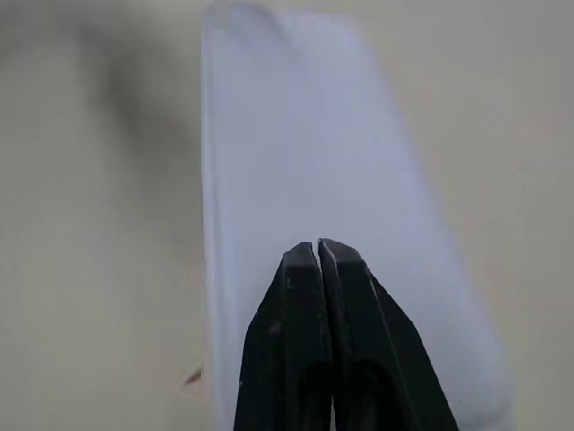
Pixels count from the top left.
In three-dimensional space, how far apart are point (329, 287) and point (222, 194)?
Roughly 5.7 cm

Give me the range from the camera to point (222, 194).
Roughly 11.7 cm

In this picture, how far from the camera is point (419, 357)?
Roughly 6.0 cm

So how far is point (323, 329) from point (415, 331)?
Roughly 1.7 cm

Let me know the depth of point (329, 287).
Roughly 7.3 cm

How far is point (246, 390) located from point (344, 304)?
Roughly 2.3 cm

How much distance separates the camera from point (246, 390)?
Roughly 5.8 cm

